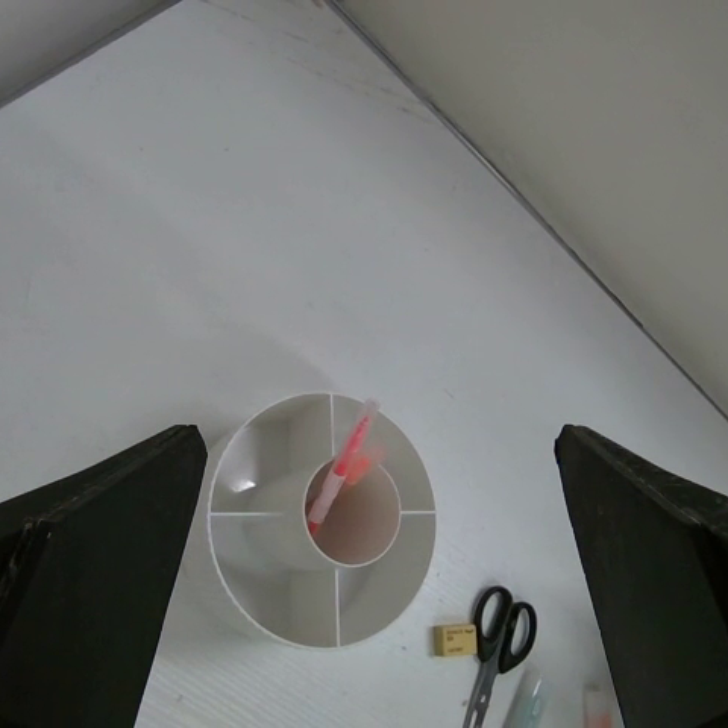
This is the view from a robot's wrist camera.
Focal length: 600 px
(1) Would moving the gripper left in the camera's view bring it closer to the black-handled scissors?
Solution: No
(2) If the gripper swept sideways toward the black-handled scissors, which of its sides, left or right, would the gripper reach last, as seen from the camera?
Solution: Right
